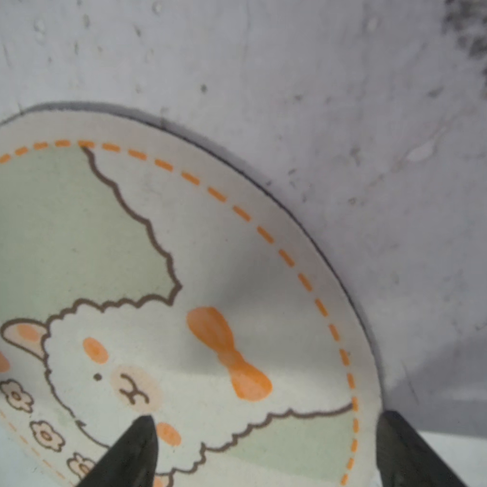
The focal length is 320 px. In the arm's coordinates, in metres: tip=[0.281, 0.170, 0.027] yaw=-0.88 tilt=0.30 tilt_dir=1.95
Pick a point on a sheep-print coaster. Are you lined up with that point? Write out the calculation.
Sheep-print coaster: at (137, 289)
Spot straight below the gripper: (278, 396)
Error right in the picture ≈ -0.049 m
Error up in the picture ≈ 0.032 m
Picture right, in the arm's axes = (cos(yaw), sin(yaw)) = (cos(-0.88), sin(-0.88)) = (0.637, -0.771)
Picture up, in the arm's axes = (-sin(yaw), cos(yaw)) = (0.771, 0.637)
Move = error right × picture right + error up × picture up = -0.049 × (0.637, -0.771) + 0.032 × (0.771, 0.637) = (-0.007, 0.058) m
Goal = tip + move = (0.281, 0.170) + (-0.007, 0.058) = (0.274, 0.228) m
Length of the move = √((-0.007)² + 0.058²) = 0.058 m
Lined up (within 0.02 m)? 0.058 ≥ 0.02, so no
